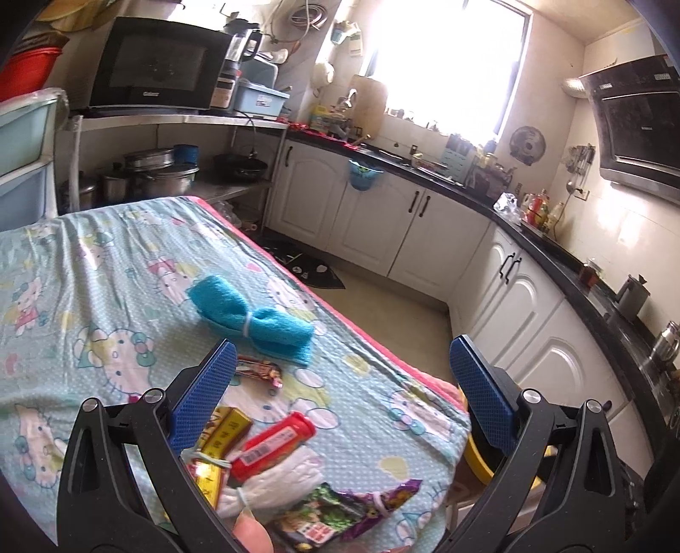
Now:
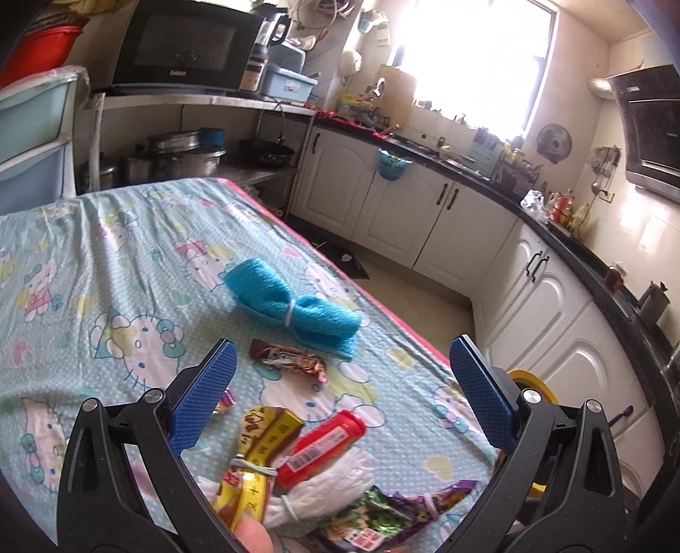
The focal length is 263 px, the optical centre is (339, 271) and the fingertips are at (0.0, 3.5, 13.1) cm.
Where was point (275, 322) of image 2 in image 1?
[234, 333]
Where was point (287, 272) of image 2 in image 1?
[249, 286]
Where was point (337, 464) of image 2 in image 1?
[286, 460]
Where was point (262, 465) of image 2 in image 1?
[218, 458]
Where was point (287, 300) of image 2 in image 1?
[244, 313]
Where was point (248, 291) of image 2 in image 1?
[209, 306]
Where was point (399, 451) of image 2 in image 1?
[352, 452]
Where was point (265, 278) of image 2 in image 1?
[224, 293]
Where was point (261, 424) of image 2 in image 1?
[216, 422]
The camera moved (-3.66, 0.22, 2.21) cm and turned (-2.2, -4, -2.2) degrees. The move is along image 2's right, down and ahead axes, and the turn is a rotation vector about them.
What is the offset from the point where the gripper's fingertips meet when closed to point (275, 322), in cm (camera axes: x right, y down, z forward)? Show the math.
Same point in image 1: (234, 333)
Lens distortion: too large to triangulate
Depth by eye ≈ 27.2 cm
Right of the camera ≈ -6.9 cm
Down from the camera ≈ 5.5 cm
From the fingertips = (right, down, depth) − fingertips = (-6.9, 5.5, 27.2) − (0.0, 3.5, 13.1) = (-6.9, 2.0, 14.1) cm
Between the fingers? no
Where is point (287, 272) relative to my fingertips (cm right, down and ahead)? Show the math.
Same point in image 1: (249, 286)
Lens distortion: too large to triangulate
Depth by eye ≈ 36.9 cm
Right of the camera ≈ -7.5 cm
Down from the camera ≈ 0.1 cm
From the fingertips = (right, down, depth) − fingertips = (-7.5, 0.1, 36.9) − (0.0, 3.5, 13.1) = (-7.5, -3.4, 23.8) cm
Between the fingers? no
